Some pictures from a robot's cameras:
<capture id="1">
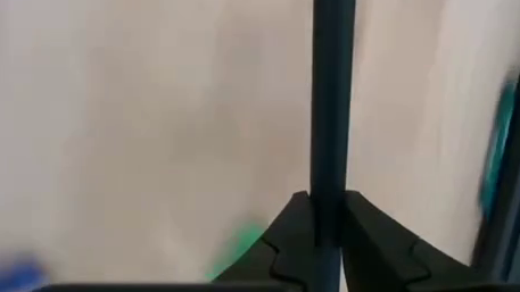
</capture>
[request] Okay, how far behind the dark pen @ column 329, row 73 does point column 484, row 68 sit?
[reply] 13.8 centimeters
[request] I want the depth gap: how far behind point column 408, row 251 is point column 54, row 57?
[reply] 12.7 centimeters
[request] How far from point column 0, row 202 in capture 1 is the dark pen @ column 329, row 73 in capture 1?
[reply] 19.2 centimeters
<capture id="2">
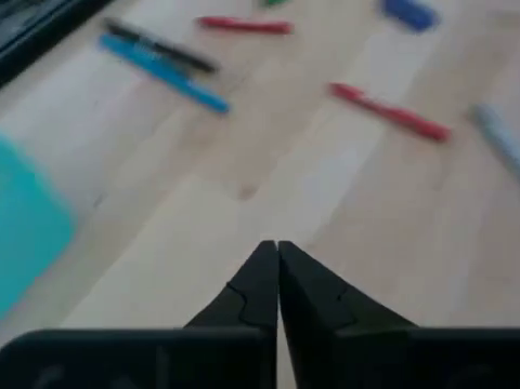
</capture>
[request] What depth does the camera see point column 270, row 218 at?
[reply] 21.2 centimeters
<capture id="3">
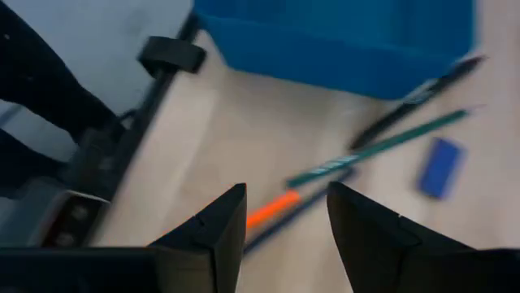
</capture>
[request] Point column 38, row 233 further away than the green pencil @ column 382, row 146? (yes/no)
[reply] no
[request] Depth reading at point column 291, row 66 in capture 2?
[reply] 27.9 centimeters
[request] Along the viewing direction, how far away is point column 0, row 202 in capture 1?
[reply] 19.9 centimeters
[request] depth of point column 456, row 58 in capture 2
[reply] 26.9 centimeters
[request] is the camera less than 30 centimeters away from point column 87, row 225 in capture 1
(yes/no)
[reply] yes
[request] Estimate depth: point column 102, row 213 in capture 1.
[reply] 20.6 centimeters
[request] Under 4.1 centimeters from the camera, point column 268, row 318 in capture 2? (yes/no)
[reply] no
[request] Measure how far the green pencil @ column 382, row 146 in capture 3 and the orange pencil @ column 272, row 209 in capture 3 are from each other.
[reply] 10.0 centimeters
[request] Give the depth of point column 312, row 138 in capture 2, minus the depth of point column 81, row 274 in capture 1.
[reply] 3.3 centimeters
